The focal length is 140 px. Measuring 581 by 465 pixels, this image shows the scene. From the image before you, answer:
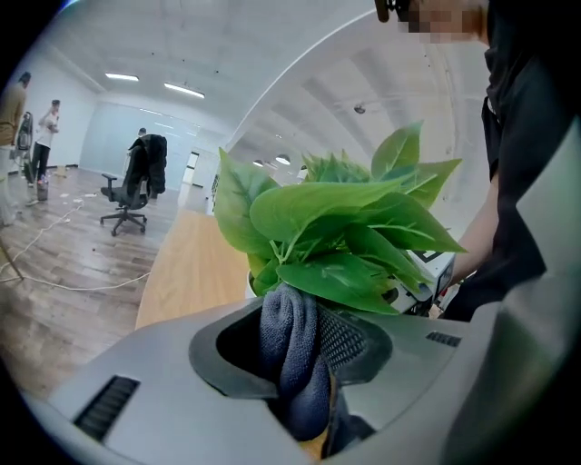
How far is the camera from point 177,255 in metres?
0.269

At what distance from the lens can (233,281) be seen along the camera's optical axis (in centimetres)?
28.2

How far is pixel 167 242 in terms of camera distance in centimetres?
28.9

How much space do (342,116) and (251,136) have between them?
3.822 metres

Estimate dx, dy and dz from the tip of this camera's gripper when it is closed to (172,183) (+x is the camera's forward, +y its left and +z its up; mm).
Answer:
(3267, 3672, 1627)

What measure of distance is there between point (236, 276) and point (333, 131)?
4.797 metres

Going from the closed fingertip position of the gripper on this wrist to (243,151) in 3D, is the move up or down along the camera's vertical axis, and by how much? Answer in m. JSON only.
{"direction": "up", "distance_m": 3.892}

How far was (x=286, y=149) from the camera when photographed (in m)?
5.287

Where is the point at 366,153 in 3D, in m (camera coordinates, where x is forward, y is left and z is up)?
(3.831, -2.512, 2.628)

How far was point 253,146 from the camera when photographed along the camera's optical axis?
18.836ft

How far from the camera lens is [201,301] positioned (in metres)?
0.199

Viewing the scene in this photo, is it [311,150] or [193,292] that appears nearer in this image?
[193,292]

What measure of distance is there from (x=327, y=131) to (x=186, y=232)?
480.9 centimetres

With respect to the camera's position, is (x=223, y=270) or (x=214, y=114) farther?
(x=214, y=114)

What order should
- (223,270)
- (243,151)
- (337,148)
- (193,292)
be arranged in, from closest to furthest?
1. (193,292)
2. (223,270)
3. (337,148)
4. (243,151)

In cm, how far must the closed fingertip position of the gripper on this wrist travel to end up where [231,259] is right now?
30.6

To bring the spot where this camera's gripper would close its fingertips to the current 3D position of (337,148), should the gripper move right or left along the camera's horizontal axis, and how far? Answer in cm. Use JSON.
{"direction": "right", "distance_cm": 170.8}

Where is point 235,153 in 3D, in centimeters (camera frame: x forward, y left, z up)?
(556.5, 251.7, 366.0)

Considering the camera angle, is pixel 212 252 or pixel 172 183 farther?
pixel 172 183

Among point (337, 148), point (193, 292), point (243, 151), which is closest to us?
point (193, 292)

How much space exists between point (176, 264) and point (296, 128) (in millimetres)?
5116

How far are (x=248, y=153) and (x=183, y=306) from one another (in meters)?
7.047

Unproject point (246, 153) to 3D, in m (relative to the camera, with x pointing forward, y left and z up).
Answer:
(5.757, 2.054, 3.728)

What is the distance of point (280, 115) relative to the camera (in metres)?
3.465

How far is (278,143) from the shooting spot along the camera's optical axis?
4958mm

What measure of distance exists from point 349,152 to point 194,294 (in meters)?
5.697

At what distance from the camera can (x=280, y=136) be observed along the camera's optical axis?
4.516m
